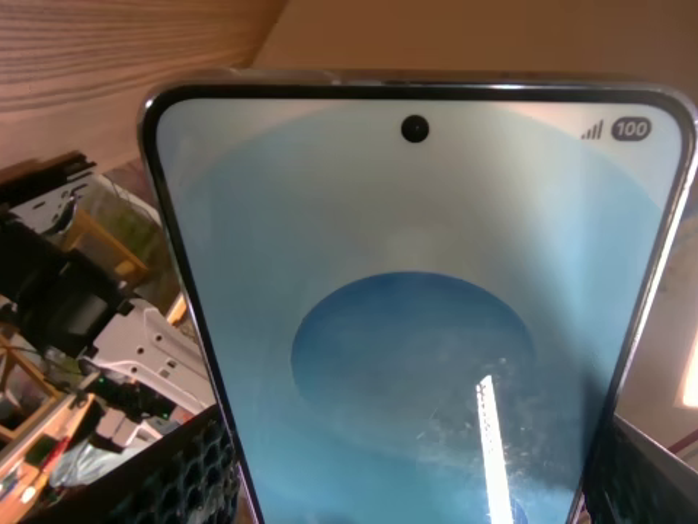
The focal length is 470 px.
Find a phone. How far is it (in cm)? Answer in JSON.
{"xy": [420, 224], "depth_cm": 6.9}
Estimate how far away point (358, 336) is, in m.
0.08
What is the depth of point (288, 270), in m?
0.07
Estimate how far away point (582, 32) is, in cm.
75.8
